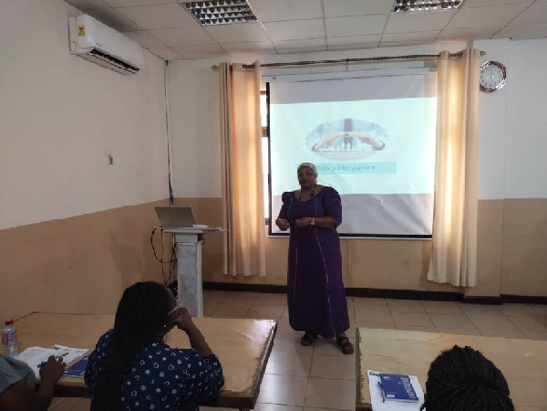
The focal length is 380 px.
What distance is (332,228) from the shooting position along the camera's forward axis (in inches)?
117

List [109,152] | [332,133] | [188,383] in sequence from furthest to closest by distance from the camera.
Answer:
[332,133], [109,152], [188,383]

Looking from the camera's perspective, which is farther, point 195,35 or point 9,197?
point 195,35

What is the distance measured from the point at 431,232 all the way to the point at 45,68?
3825mm

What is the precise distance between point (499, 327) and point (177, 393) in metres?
3.42

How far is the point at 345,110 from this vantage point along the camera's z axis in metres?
4.17

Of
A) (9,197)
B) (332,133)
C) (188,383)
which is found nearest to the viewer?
(188,383)

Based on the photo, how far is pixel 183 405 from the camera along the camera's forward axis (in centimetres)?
120

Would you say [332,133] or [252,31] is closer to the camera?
[252,31]

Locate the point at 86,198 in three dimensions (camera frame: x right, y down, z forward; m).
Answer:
(-1.51, -0.06, 3.04)

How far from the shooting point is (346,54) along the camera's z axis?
4137 mm

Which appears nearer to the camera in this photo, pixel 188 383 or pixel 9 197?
pixel 188 383

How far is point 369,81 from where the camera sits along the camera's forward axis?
4.09 m

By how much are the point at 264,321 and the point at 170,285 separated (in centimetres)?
281

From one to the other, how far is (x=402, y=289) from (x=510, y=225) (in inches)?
52.4

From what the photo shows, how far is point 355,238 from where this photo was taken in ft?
14.0

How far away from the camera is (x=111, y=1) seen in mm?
2836

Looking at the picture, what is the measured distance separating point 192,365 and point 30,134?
209cm

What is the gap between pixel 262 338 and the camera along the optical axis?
1764mm

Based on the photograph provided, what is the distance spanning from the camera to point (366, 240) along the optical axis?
14.0ft

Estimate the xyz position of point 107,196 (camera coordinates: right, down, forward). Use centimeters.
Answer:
(-147, -8, 333)

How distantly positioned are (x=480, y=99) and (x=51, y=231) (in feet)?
13.5

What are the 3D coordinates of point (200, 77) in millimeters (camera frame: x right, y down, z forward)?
(-864, -1508, 4434)
